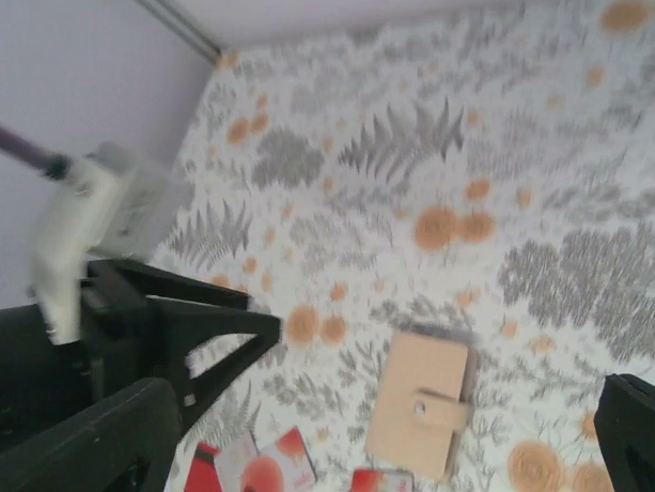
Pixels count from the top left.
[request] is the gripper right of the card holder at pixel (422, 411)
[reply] no
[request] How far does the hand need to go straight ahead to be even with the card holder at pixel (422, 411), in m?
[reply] 0.203 metres
